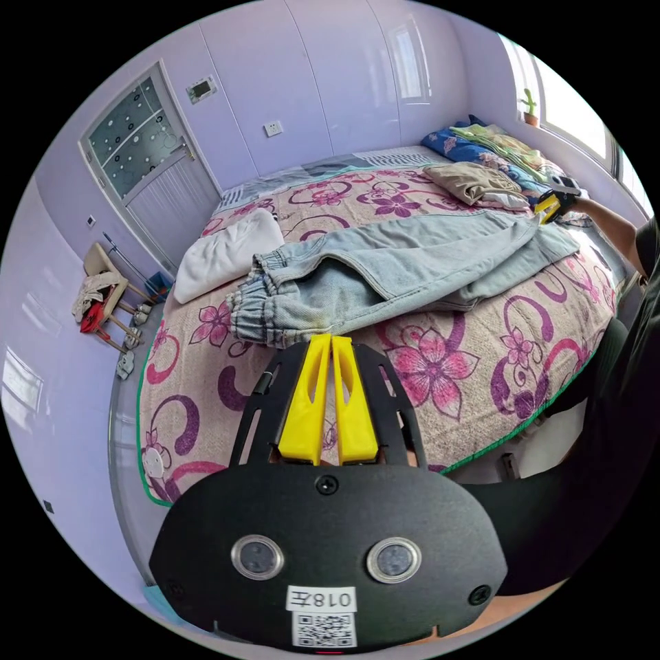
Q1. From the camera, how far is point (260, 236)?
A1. That's 51.5 centimetres.

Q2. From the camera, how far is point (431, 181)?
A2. That's 67.0 centimetres.

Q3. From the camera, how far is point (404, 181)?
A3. That's 69.8 centimetres.

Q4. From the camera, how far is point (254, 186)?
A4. That's 106.3 centimetres.

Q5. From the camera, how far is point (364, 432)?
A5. That's 6.8 centimetres.

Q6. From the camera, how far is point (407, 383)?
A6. That's 27.7 centimetres.

